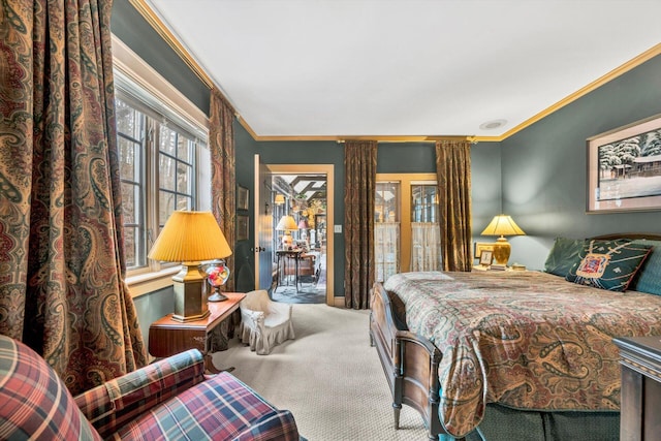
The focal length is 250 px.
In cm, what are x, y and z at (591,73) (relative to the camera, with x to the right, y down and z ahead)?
(238, -134, 232)

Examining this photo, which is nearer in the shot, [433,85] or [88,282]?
[88,282]

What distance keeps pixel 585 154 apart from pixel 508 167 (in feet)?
3.93

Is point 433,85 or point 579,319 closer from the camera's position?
point 579,319

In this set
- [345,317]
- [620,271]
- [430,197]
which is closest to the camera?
[620,271]

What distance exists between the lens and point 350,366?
2.25 m

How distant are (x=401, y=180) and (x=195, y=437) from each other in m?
3.75

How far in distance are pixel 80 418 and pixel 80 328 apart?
52cm

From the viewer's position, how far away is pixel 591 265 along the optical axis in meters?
2.01

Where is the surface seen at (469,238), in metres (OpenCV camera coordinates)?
(2.10, 0.27, 3.84)

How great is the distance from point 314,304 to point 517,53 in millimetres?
3784

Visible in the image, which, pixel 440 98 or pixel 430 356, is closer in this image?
pixel 430 356

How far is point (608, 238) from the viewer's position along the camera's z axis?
2.30 metres

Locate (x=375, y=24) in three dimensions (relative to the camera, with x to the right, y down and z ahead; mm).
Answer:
(302, -1319, 1710)

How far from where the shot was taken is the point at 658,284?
1.69 m

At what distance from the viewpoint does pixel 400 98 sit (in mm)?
2717

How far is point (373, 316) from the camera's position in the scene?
243 cm

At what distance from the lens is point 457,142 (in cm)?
388

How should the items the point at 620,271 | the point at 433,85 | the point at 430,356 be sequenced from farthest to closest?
1. the point at 433,85
2. the point at 620,271
3. the point at 430,356

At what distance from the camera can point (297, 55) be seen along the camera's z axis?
2018 mm

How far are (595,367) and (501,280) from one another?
98 centimetres

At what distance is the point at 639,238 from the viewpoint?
205 centimetres

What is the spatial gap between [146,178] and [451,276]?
260 centimetres
